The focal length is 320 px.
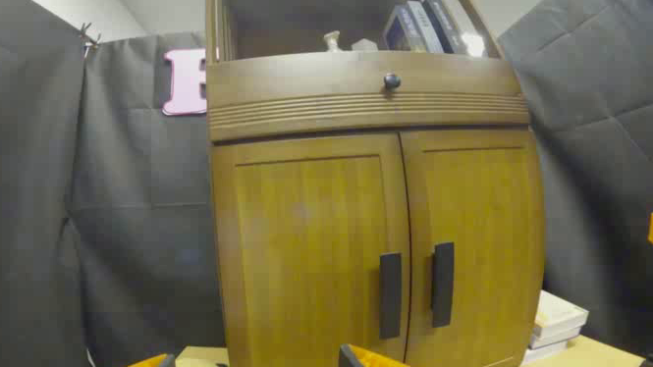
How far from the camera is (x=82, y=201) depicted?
85.9 centimetres

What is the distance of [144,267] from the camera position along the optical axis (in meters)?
0.905

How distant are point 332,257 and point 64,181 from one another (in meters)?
1.060

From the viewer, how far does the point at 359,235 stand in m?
0.427

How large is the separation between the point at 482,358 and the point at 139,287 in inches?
40.61

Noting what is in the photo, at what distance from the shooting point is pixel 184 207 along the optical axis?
0.992m

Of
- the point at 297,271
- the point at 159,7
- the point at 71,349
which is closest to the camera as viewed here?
the point at 297,271

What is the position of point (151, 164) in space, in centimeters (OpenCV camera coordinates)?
(-62.0, -8.5, 100.1)

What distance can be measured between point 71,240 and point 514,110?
4.266ft

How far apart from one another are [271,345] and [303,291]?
107mm

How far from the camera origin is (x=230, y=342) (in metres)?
0.386

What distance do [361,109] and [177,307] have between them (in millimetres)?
950

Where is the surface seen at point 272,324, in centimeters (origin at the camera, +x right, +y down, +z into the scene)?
(-6.7, 22.5, 39.8)

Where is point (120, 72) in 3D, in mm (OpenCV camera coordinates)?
(-836, -561, 1045)

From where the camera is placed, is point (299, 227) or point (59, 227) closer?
point (299, 227)

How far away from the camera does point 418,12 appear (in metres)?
0.638

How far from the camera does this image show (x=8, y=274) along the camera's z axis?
0.522 metres

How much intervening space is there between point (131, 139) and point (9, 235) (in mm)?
603

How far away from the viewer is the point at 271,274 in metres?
0.406

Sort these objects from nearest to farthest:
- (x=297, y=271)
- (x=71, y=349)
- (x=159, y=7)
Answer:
1. (x=297, y=271)
2. (x=71, y=349)
3. (x=159, y=7)

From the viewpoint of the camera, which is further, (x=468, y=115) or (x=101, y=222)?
(x=101, y=222)

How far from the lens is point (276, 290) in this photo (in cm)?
40.4

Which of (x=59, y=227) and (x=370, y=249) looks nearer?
(x=370, y=249)
